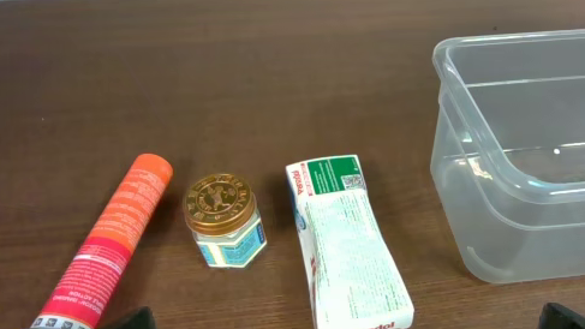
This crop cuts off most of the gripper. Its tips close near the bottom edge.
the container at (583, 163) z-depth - 312 mm
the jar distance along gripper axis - 116 mm
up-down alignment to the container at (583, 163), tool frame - down 47 mm
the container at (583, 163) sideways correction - right 187 mm
